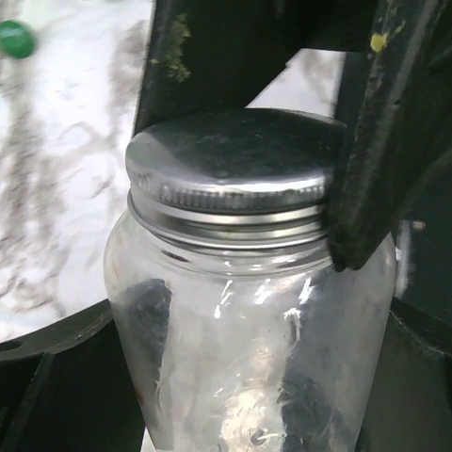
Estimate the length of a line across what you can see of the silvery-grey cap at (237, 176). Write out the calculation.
Real size ≈ 3.9 cm
Opposite edges: (128, 173), (330, 180)
Apparent size = √((330 − 128)² + (180 − 173)²) = 202 px
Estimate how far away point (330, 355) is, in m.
0.075
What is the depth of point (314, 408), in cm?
8.2
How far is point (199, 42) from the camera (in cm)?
9.7
